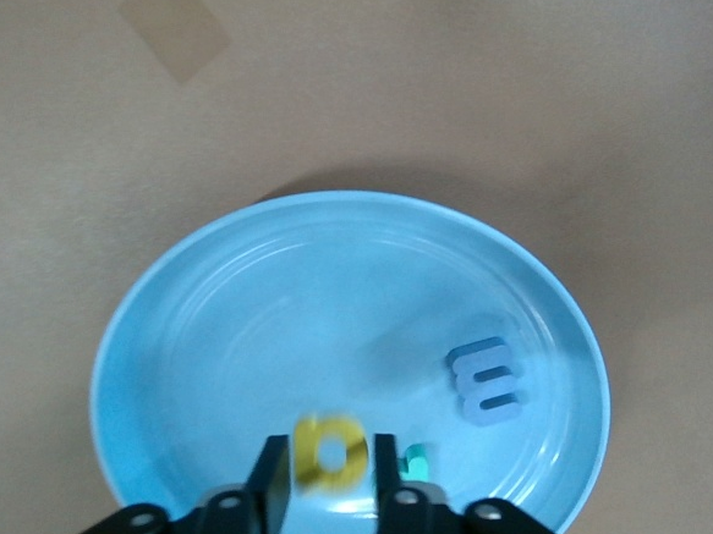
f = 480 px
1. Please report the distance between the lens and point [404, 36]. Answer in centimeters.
16cm
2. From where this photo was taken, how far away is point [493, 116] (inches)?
6in
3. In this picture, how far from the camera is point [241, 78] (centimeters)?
16cm
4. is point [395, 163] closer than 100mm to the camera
nope
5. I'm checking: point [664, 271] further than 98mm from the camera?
yep
